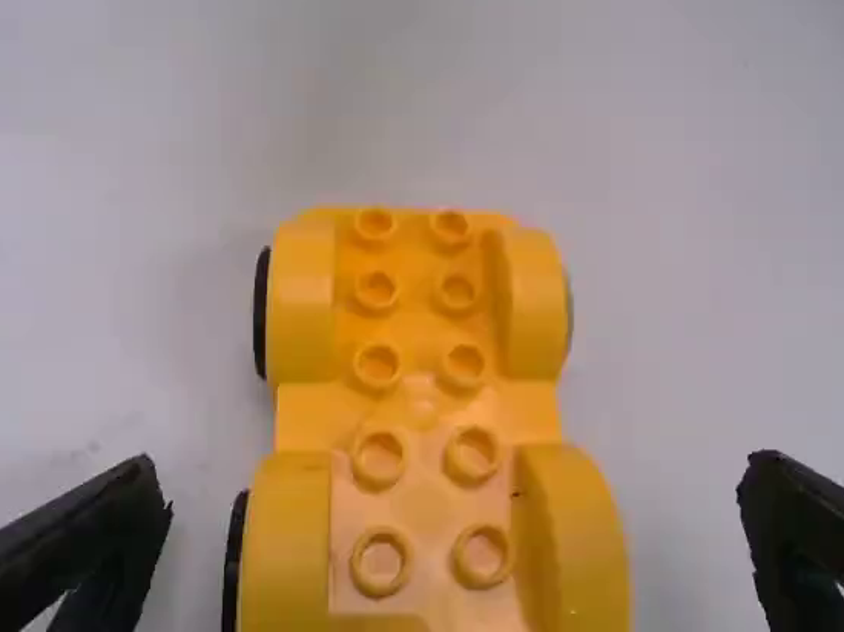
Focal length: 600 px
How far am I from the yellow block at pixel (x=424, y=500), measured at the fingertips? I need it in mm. about 7 mm
